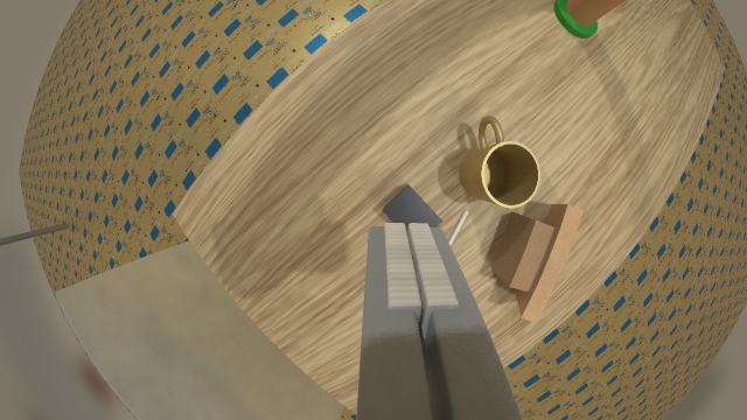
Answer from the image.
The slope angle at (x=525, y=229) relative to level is 89°.
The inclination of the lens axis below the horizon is 81°.
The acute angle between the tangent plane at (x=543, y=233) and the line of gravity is 90°.
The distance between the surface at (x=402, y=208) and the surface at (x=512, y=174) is 0.16m.
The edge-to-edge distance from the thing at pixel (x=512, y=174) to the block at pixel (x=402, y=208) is 0.05m.
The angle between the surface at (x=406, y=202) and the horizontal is 0°.
